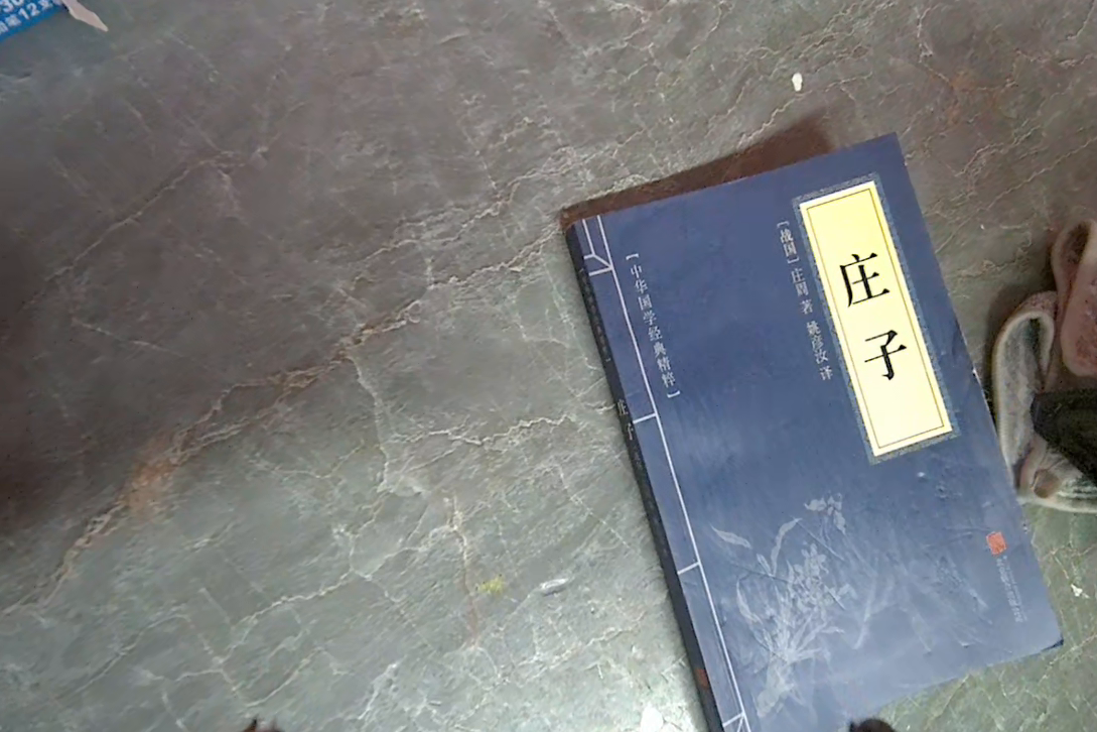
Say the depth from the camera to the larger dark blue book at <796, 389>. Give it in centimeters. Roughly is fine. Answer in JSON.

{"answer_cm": 25}

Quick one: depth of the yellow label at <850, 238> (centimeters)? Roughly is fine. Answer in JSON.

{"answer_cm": 26}

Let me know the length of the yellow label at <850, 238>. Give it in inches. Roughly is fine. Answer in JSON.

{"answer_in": 4}

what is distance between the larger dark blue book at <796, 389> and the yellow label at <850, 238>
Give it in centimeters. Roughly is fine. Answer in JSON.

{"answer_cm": 6}

